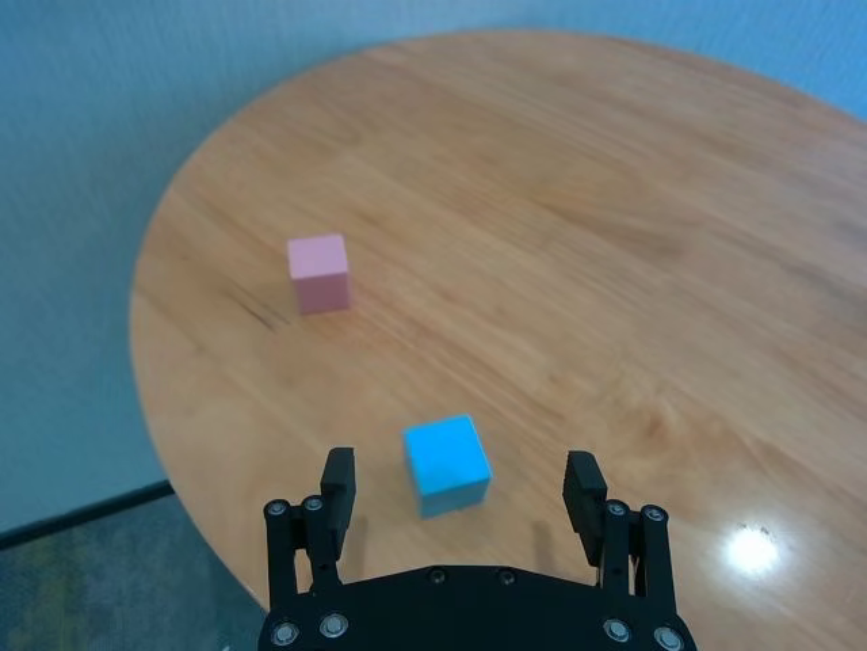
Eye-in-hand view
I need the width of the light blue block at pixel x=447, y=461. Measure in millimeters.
Around 32 mm, I'd say.
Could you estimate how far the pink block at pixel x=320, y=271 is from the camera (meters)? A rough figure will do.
Looks like 0.28 m.
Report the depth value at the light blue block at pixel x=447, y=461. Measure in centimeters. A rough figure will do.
About 22 cm from the camera.
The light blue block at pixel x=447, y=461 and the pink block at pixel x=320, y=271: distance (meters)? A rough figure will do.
The distance is about 0.12 m.
